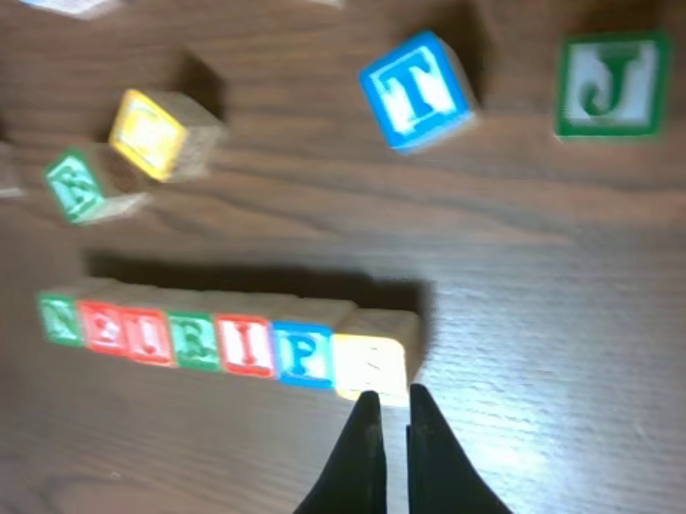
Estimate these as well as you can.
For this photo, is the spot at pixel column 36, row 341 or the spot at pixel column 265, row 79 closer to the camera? the spot at pixel column 265, row 79
